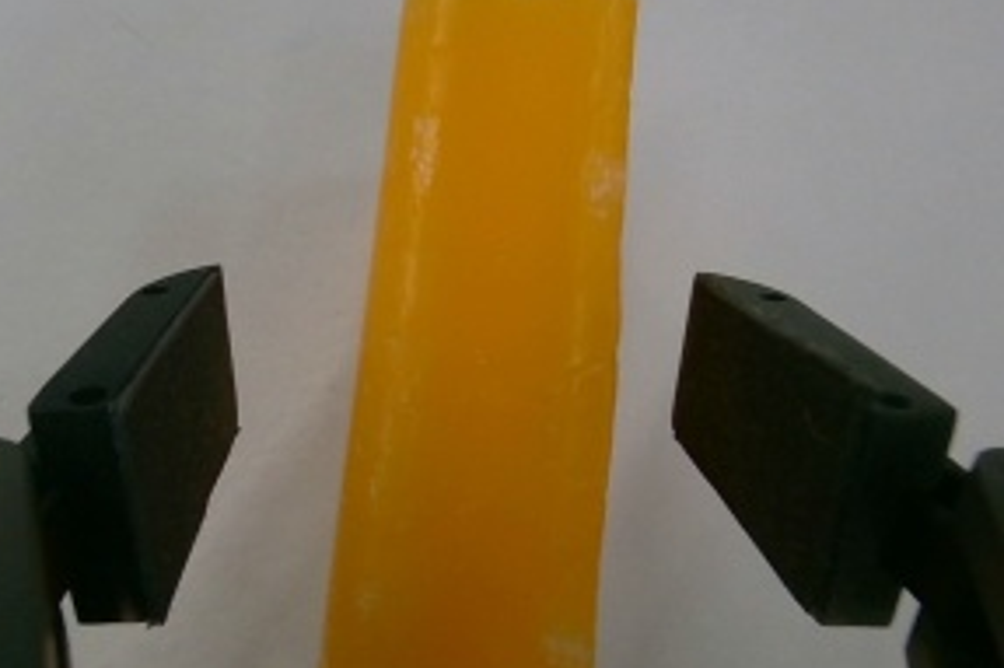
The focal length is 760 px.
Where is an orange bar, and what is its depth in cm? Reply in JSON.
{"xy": [460, 648], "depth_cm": 8.0}
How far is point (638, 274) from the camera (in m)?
0.157
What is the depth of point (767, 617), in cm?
14.3
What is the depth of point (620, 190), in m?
0.090
